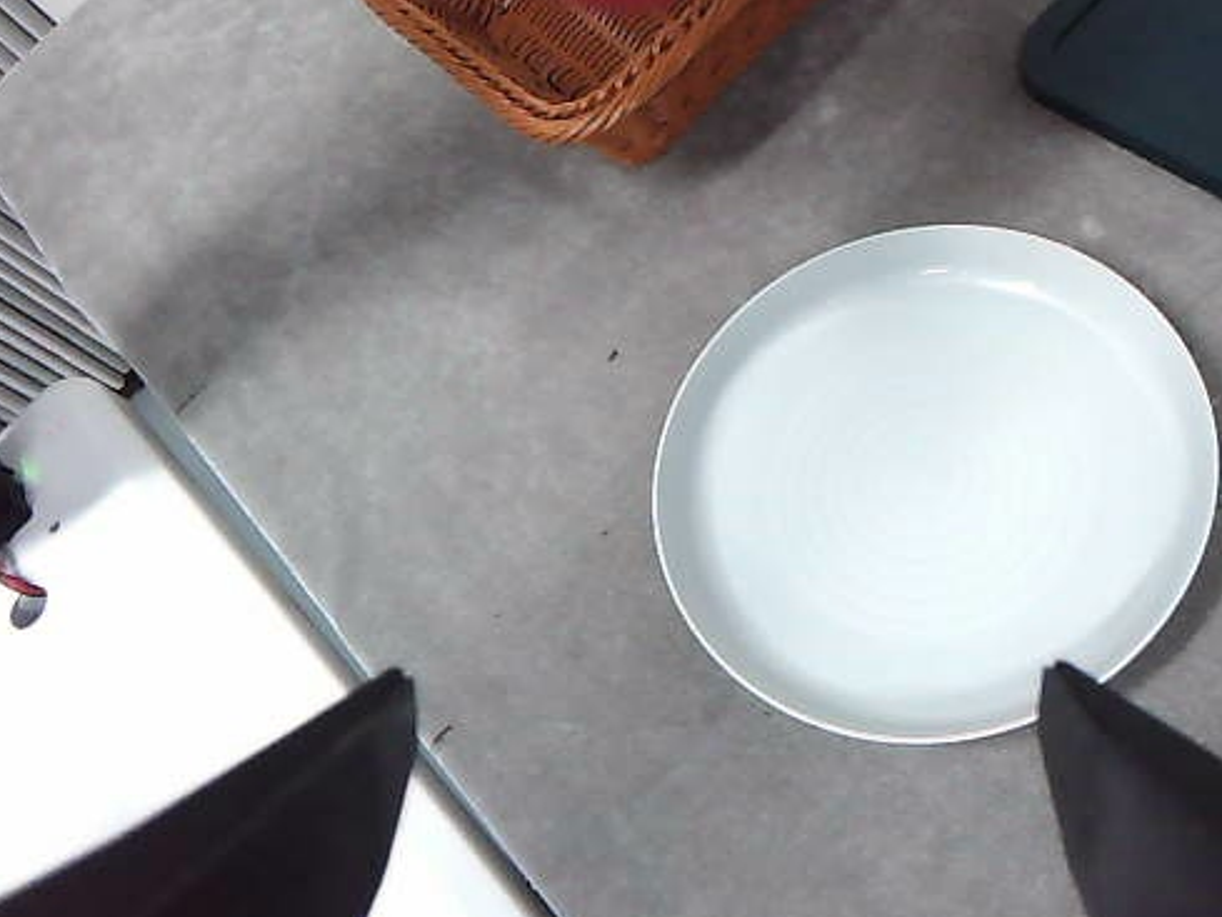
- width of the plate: 18.6 centimetres.
